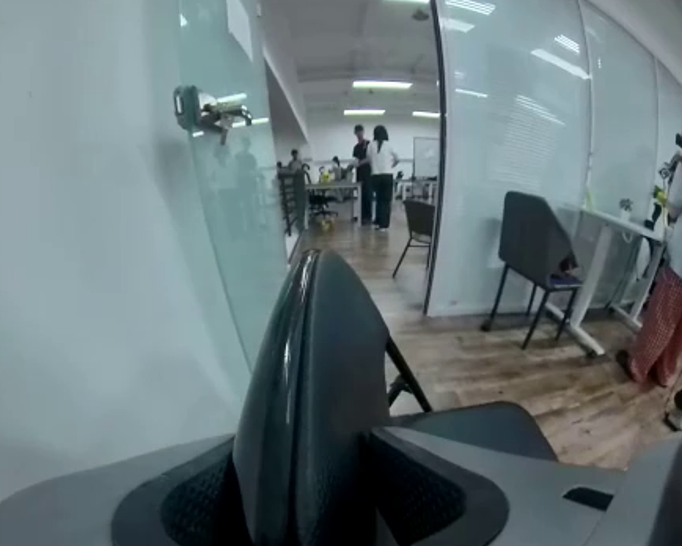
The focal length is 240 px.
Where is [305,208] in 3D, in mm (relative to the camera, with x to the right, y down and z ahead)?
(-571, -1086, 3946)

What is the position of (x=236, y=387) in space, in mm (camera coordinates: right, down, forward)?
(-353, 385, 692)

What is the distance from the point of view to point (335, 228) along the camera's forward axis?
411.2 cm

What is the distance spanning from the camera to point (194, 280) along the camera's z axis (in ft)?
1.727

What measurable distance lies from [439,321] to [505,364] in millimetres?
489

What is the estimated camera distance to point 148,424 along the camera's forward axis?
28.8cm

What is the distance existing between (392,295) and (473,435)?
57.74 inches

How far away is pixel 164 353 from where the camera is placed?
1.241 feet

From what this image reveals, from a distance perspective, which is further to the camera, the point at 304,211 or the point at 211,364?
the point at 304,211

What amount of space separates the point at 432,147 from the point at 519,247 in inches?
172.09

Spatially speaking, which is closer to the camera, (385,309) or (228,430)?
(228,430)

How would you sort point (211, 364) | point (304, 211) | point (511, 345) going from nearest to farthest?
point (211, 364), point (511, 345), point (304, 211)

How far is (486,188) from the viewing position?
1.275m

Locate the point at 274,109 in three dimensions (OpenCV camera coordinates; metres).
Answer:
(-1.030, -2.792, 3.616)

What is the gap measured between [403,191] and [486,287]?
4.121 meters

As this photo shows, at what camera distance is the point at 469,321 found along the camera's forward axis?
1.482 m

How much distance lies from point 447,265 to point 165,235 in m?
1.438

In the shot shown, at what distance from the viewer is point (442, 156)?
1.224 metres

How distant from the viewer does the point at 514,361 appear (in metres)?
1.125

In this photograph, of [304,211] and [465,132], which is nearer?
[465,132]

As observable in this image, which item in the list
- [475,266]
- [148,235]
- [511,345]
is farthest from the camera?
[475,266]

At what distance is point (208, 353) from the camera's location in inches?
21.65

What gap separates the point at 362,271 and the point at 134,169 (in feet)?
6.786
